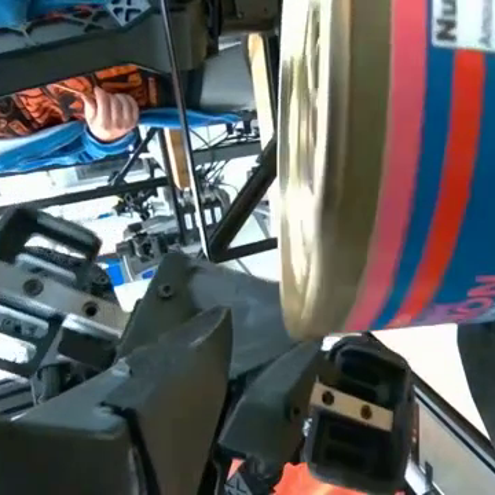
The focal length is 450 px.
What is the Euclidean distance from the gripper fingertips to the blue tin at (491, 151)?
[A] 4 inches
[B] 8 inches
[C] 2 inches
[C] 2 inches

